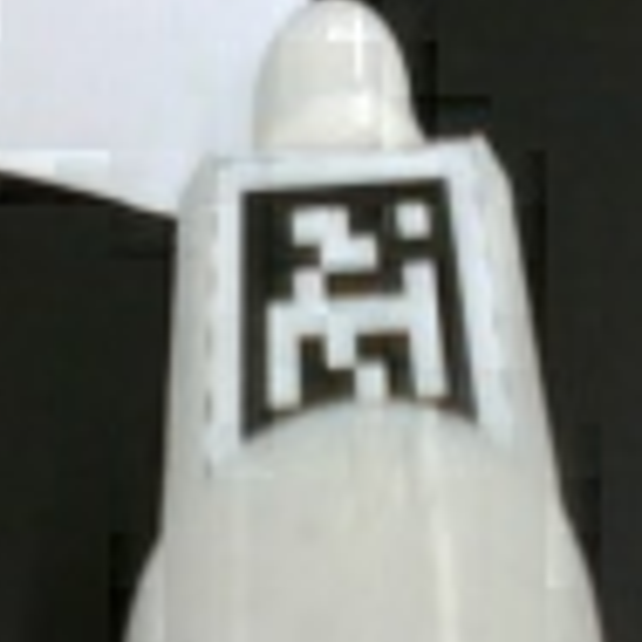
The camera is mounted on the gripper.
**Question:** In this picture, how far from the camera is the spot at pixel (372, 23) in cm? Tell me briefly.
**Answer:** 12.7 centimeters from the camera.

**Question:** Camera distance of the spot at pixel (474, 529) in cm? Answer in a sentence.
**Answer:** I'd say 7.9 centimeters.

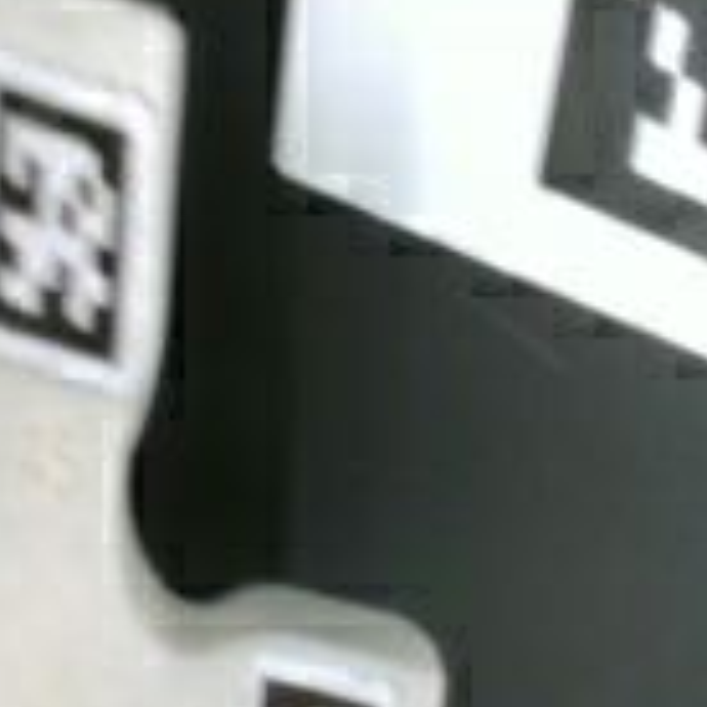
**Question:** In this picture, how far from the camera is the spot at pixel (391, 33) in cm? Tell me briefly.
**Answer:** 16.0 centimeters from the camera.

**Question:** Camera distance of the spot at pixel (632, 397) in cm? Answer in a sentence.
**Answer:** I'd say 17.5 centimeters.

